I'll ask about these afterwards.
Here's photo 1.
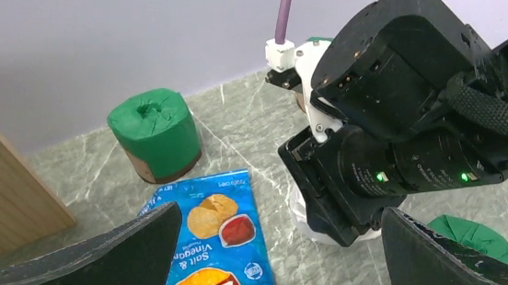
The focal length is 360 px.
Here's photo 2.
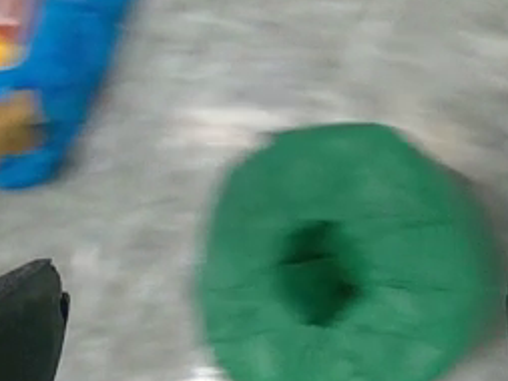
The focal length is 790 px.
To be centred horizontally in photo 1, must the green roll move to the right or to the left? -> Right.
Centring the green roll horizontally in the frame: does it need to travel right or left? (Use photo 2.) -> Left.
